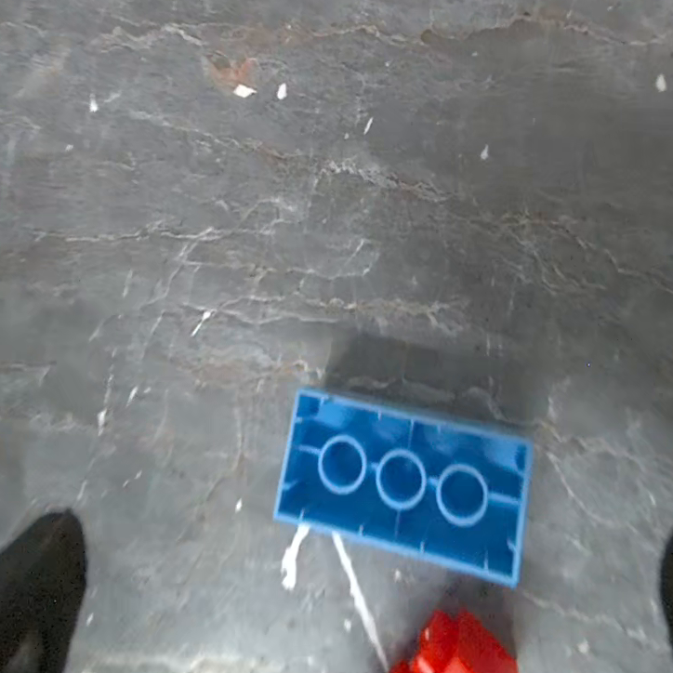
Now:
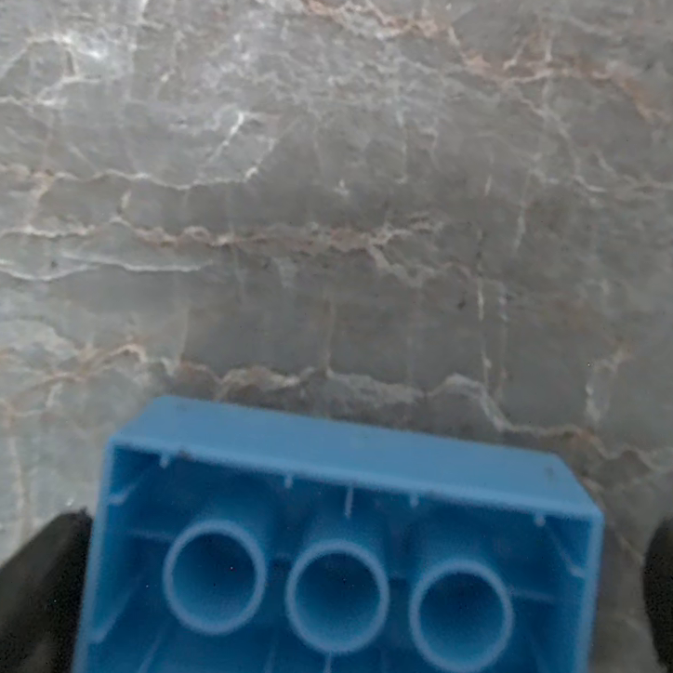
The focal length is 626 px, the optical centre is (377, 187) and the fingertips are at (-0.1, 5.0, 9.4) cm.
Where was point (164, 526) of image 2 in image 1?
[318, 441]
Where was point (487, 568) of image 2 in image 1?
[477, 471]
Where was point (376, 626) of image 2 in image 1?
[419, 496]
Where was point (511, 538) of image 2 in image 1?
[492, 461]
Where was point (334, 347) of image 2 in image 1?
[406, 367]
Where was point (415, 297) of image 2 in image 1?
[452, 342]
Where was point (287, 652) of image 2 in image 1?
[376, 509]
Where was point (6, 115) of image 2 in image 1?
[245, 238]
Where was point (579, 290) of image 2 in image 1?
[544, 342]
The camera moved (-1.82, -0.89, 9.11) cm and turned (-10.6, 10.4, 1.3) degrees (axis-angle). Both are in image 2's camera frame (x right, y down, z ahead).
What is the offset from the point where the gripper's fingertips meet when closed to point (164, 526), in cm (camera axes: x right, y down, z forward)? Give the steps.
In image 1: (318, 441)
Lens distortion: small
Corrected for the turn = (318, 441) rotated by (10.6, -10.4, -1.3) degrees = (211, 322)
Disparity in y = 322 - 526 = -204 px
Pixels from centre = 322 - 187 = 135 px
Depth = (focal length * move down - pixels from centre * move ahead) / disparity = (626 * (-0.89) - 135 * 9.11) / (-204) = (-557.14 - 1229.85) / (-204) = -1786.99 / (-204) = 8.8 cm
Right of the camera ~ -3.0 cm
Down from the camera ~ 4.4 cm
From the fingertips = (right, down, depth) - fingertips = (-3.0, 4.4, 8.8) - (-0.1, 5.0, 9.4) = (-2.9, -0.6, -0.6) cm
Is that point where the fingertips would close? maybe
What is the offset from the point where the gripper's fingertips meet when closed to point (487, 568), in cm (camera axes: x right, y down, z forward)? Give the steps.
In image 1: (477, 471)
Lens distortion: small
Corrected for the turn = (477, 471) rotated by (10.6, -10.4, -1.3) degrees = (364, 337)
Disparity in y = 337 - 568 = -231 px
Pixels from centre = 337 - 187 = 150 px
Depth = (focal length * move down - pixels from centre * move ahead) / disparity = (626 * (-0.89) - 150 * 9.11) / (-231) = (-557.14 - 1366.5) / (-231) = -1923.64 / (-231) = 8.3 cm
Right of the camera ~ 1.5 cm
Down from the camera ~ 4.8 cm
From the fingertips = (right, down, depth) - fingertips = (1.5, 4.8, 8.3) - (-0.1, 5.0, 9.4) = (1.6, -0.2, -1.1) cm
Is that point where the fingertips would close? yes
